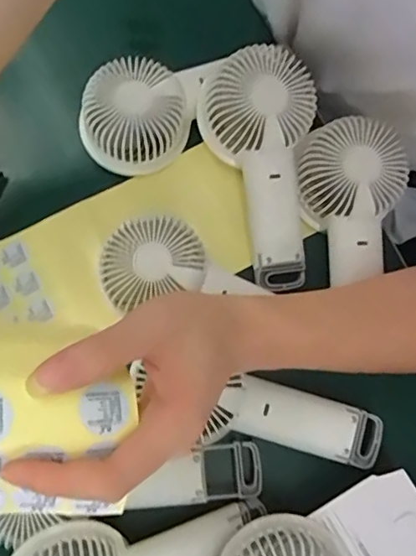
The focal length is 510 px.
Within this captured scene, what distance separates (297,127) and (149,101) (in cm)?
11.4

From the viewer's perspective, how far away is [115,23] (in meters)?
0.440

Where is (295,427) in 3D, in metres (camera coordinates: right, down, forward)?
(0.062, 0.106, 0.365)

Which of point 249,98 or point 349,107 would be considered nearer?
point 249,98

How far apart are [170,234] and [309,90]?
0.148 metres

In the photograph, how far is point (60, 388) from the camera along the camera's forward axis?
219mm

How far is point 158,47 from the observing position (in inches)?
18.50

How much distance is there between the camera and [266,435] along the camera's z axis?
0.364 m

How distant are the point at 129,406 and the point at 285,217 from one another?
0.214 metres

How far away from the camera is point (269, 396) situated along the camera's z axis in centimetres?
36.5

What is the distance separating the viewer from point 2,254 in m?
0.407

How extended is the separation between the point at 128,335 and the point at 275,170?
20.6 cm

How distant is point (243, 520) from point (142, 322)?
18.9 cm

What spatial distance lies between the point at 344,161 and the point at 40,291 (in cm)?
25.5

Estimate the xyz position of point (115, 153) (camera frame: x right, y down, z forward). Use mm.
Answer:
(-74, -99, 407)

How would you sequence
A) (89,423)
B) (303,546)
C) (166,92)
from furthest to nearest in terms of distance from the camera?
(166,92) → (303,546) → (89,423)

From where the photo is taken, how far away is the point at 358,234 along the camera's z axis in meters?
0.390

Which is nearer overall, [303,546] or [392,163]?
[303,546]

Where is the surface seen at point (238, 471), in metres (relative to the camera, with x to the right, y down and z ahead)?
(0.022, 0.142, 0.372)

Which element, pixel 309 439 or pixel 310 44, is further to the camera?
pixel 310 44

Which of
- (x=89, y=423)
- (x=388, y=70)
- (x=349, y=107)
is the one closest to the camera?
(x=89, y=423)

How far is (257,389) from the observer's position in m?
0.367

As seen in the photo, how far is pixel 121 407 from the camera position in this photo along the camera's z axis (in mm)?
235
